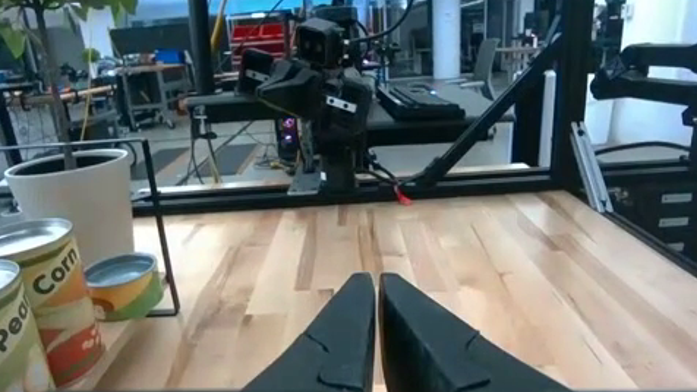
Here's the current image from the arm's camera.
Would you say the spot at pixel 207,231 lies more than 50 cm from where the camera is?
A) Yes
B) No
A) Yes
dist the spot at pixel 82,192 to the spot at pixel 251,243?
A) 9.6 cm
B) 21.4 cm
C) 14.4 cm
B) 21.4 cm
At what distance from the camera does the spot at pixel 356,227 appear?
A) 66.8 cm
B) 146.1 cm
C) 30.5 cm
A) 66.8 cm
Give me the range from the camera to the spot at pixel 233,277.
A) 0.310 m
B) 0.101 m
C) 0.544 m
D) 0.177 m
C) 0.544 m
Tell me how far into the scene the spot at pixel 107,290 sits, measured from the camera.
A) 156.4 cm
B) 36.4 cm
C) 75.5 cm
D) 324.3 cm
B) 36.4 cm
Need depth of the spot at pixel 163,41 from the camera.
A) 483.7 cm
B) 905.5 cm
A) 483.7 cm
